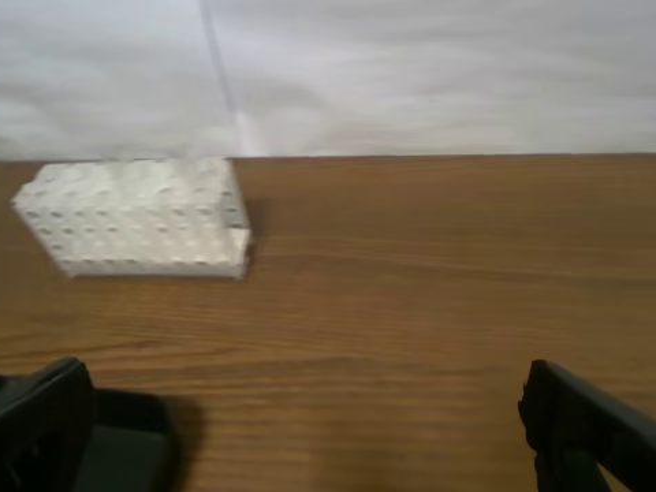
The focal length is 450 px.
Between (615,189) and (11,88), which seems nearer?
(615,189)

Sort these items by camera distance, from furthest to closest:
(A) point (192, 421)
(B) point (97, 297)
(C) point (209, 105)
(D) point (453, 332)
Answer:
(C) point (209, 105), (B) point (97, 297), (D) point (453, 332), (A) point (192, 421)

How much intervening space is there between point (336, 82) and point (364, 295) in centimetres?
22.2

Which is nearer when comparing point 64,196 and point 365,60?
point 64,196

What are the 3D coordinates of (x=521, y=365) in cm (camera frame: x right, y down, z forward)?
(13.4, 8.4, 31.7)

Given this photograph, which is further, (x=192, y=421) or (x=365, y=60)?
(x=365, y=60)

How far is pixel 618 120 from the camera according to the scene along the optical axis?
44.6cm

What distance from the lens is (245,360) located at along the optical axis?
0.338 meters

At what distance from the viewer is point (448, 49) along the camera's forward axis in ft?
1.367

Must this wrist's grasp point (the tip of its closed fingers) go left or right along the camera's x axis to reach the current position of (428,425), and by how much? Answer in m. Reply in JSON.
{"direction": "right", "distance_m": 0.069}

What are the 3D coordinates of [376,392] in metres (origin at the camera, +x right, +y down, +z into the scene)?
(0.033, 0.102, 0.311)

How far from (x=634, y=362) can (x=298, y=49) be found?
1.243ft

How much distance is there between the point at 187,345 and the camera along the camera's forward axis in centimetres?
35.2

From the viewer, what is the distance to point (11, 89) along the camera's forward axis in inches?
20.02

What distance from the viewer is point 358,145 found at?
0.503 meters

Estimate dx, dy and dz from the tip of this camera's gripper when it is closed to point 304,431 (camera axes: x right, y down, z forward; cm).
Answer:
(-1.2, 9.2, 19.6)

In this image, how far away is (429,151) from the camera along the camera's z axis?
497mm

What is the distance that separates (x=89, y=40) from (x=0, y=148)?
24.5 centimetres

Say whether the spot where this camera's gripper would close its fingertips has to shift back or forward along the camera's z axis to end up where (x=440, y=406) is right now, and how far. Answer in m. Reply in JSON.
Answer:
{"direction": "forward", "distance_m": 0.201}

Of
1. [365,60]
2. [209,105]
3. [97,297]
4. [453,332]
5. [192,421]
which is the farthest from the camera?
[209,105]

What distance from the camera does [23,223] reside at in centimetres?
49.0

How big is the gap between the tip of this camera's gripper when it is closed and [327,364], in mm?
238

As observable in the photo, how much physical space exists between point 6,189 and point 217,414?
1.465 ft

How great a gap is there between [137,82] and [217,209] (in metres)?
0.240

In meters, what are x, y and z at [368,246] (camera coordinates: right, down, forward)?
(0.036, 0.001, 0.413)

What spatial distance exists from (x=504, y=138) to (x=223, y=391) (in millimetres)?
373

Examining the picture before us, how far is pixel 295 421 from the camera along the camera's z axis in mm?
300
